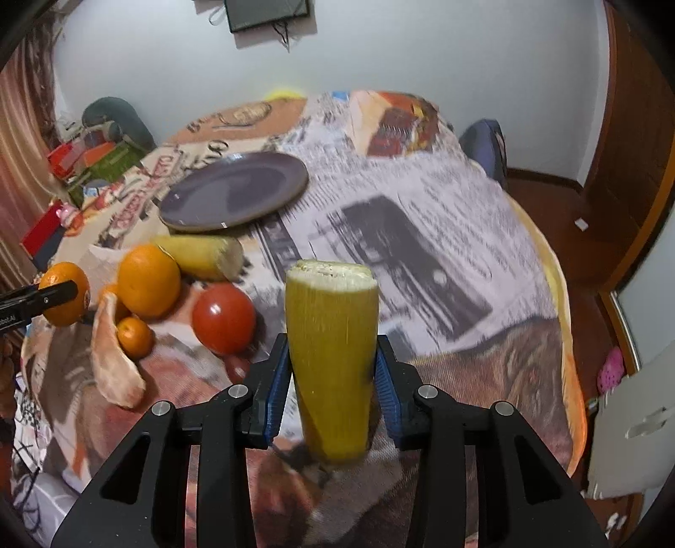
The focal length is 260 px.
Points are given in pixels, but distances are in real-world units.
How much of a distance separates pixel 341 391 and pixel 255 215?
0.654ft

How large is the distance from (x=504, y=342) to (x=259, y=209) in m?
0.26

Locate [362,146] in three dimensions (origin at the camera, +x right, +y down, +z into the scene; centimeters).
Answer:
(4.8, -19.5, 34.8)

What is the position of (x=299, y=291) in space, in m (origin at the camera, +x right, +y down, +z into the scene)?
(-0.011, 0.004, 0.095)

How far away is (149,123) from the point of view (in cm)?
112.2

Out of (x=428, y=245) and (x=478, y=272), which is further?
(x=428, y=245)

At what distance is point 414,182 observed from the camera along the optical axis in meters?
0.28

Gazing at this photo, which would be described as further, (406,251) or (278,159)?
(278,159)

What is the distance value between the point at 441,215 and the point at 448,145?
264mm

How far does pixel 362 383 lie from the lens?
0.331 feet

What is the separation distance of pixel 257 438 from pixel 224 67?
1550 mm

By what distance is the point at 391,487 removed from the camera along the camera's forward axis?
115mm

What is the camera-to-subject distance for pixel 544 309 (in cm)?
18.1

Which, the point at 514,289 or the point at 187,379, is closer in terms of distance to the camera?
the point at 187,379

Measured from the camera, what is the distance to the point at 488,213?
0.25 metres

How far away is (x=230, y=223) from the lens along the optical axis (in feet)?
0.78

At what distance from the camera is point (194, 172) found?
33.1cm
